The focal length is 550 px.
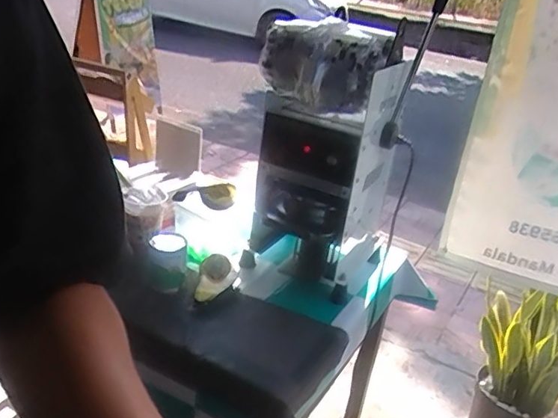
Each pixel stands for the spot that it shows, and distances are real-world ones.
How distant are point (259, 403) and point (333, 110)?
1.699 ft

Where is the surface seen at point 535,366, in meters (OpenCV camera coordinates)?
(0.705, 0.431, 1.479)

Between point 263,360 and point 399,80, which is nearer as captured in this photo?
point 263,360

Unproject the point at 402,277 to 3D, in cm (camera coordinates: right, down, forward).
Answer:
(31.2, 17.1, 137.2)

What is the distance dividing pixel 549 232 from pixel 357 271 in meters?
0.476

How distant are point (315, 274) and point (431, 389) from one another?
0.951 meters

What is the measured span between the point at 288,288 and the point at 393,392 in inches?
33.58

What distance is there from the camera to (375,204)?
124.4cm

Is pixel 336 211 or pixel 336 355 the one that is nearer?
pixel 336 355

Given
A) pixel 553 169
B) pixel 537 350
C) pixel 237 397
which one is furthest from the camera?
pixel 537 350

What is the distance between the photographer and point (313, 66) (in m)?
0.931

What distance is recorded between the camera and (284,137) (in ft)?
3.512

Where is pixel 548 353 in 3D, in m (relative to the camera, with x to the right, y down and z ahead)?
(0.720, 0.385, 1.438)

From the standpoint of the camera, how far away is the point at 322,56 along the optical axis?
918 millimetres

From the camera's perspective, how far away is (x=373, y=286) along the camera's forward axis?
46.00 inches

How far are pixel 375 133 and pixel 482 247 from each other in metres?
0.501

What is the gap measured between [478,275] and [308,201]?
59.28 inches

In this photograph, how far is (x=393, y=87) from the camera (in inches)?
43.79

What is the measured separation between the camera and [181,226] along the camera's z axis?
3.931ft

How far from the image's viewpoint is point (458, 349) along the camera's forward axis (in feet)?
6.940

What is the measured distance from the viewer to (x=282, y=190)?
1.094 m

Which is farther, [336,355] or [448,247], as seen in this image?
[448,247]

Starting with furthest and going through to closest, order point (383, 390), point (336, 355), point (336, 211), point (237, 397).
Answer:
1. point (383, 390)
2. point (336, 211)
3. point (336, 355)
4. point (237, 397)
